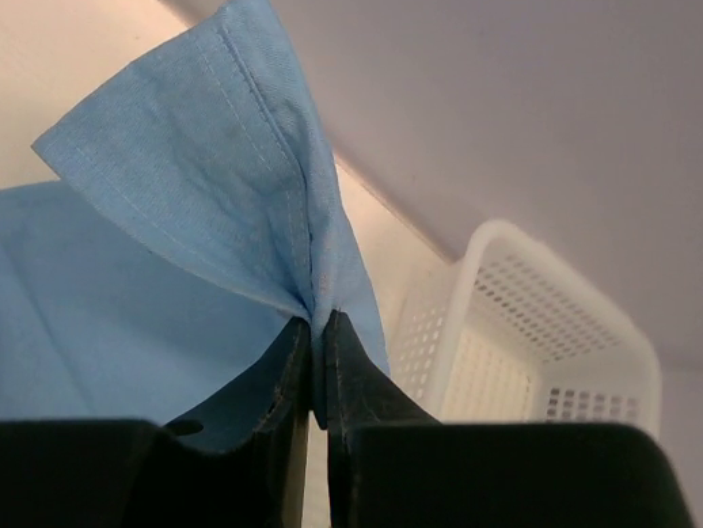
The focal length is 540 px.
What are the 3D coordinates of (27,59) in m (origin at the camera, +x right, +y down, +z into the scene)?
(-0.188, -0.119, 0.302)

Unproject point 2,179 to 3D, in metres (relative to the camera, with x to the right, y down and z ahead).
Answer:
(-0.192, -0.046, 0.287)

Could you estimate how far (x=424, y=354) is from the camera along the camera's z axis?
39.0 centimetres

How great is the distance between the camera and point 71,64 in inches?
12.44

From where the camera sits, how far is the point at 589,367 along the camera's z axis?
0.505 m

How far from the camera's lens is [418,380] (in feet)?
1.240

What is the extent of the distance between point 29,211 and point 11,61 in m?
0.088

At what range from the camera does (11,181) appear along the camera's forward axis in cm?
29.0

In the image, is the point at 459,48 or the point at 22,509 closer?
the point at 22,509

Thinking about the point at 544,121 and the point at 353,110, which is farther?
the point at 353,110

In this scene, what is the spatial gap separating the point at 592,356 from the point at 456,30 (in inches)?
12.91

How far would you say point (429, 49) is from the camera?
0.316 m

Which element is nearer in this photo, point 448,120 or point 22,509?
point 22,509

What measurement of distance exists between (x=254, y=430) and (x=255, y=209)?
3.20 inches

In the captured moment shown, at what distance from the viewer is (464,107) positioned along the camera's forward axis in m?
0.342

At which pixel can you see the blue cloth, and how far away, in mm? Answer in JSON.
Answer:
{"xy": [173, 183], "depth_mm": 139}

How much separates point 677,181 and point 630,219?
48mm

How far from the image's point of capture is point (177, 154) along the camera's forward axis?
5.40 inches
